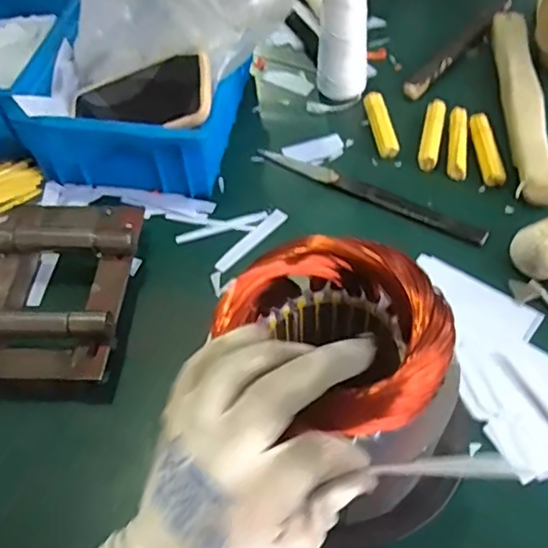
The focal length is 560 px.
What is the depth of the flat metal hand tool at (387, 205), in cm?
60.4
